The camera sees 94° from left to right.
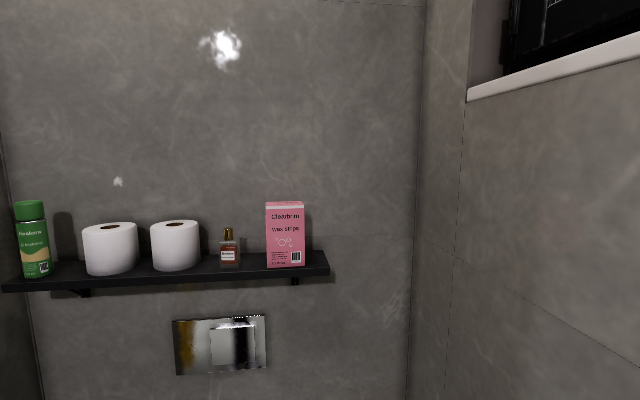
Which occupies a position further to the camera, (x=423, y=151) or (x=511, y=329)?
(x=423, y=151)

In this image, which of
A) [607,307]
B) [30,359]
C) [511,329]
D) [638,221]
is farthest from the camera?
[30,359]

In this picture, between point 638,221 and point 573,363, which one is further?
point 573,363

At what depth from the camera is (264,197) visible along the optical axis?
2.614ft

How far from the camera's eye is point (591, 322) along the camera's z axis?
375mm

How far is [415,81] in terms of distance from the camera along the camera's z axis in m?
0.800

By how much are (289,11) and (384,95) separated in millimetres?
314

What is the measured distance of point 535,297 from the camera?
458 mm

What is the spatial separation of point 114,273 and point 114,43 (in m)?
0.529

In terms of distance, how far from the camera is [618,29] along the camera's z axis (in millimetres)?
396

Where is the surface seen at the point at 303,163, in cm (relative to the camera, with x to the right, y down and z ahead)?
(-4.4, -9.7, 79.6)

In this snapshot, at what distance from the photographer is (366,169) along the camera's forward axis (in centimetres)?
82.1

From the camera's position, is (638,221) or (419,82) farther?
(419,82)

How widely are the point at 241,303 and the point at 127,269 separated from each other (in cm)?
29.7

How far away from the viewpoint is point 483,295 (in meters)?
0.577

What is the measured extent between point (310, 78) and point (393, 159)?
0.308 meters

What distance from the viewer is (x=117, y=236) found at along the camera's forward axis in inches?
26.15

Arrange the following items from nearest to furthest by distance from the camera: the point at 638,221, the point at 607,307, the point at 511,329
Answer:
the point at 638,221
the point at 607,307
the point at 511,329

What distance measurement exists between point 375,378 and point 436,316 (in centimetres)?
33.6

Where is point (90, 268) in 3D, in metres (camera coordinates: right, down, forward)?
(-0.507, 0.151, 0.661)

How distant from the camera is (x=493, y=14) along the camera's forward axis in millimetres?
599

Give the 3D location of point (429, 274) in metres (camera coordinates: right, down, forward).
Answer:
(0.289, 0.196, 0.788)

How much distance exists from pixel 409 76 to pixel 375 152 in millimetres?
218
